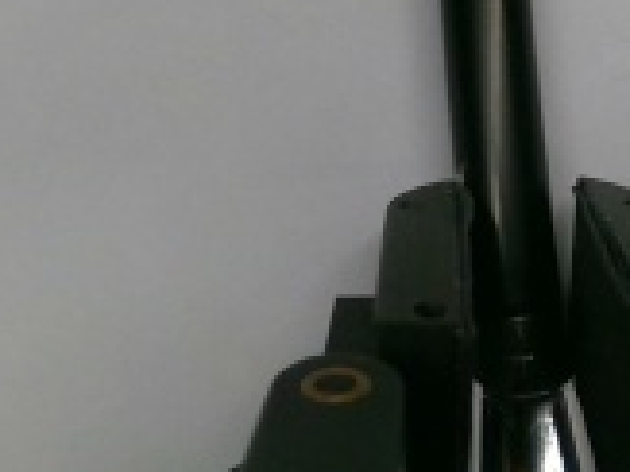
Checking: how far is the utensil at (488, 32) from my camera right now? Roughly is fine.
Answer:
9 cm.
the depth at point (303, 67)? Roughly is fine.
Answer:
11 cm.
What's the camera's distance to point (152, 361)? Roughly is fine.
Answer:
12 cm.
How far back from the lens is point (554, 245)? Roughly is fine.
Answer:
9 cm.
